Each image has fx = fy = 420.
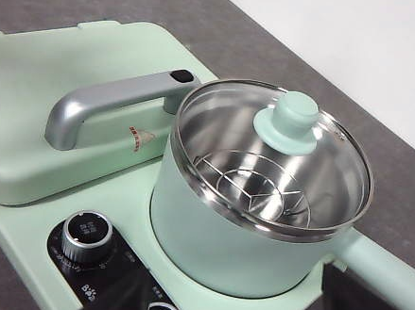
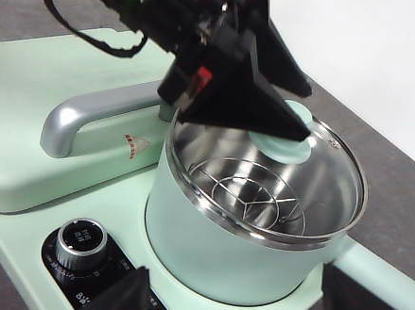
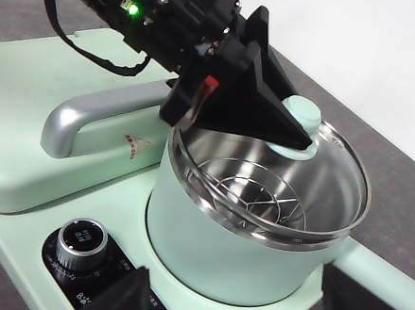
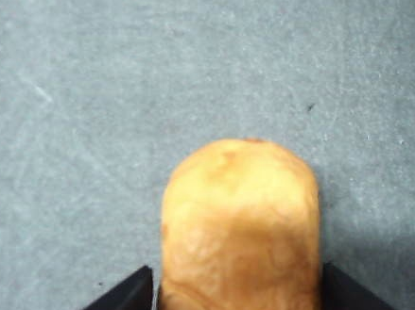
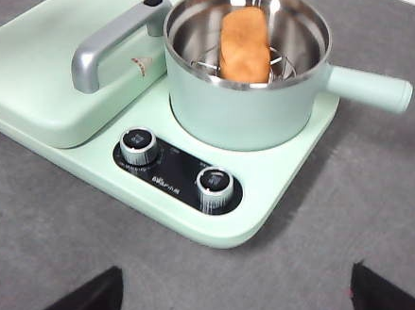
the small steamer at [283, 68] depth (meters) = 0.452
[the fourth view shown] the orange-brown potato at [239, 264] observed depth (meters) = 0.107
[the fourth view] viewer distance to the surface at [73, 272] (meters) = 0.152
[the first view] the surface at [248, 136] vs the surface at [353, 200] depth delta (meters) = 0.053
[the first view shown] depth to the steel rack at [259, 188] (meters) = 0.371
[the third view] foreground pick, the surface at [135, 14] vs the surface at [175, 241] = surface at [135, 14]
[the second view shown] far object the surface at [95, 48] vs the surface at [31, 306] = surface at [95, 48]
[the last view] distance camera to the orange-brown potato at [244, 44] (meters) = 0.397
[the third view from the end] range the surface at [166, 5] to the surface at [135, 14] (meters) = 0.020
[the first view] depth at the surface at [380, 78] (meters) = 0.660
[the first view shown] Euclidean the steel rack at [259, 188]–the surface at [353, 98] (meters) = 0.403
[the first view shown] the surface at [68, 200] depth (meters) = 0.336
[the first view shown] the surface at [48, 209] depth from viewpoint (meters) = 0.325
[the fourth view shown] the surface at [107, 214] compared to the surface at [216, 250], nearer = surface at [216, 250]
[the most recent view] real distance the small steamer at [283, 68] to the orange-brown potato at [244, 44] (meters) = 0.072
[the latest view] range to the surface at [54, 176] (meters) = 0.463
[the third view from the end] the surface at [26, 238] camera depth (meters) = 0.309
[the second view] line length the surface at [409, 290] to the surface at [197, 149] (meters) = 0.192
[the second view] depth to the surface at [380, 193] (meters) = 0.560
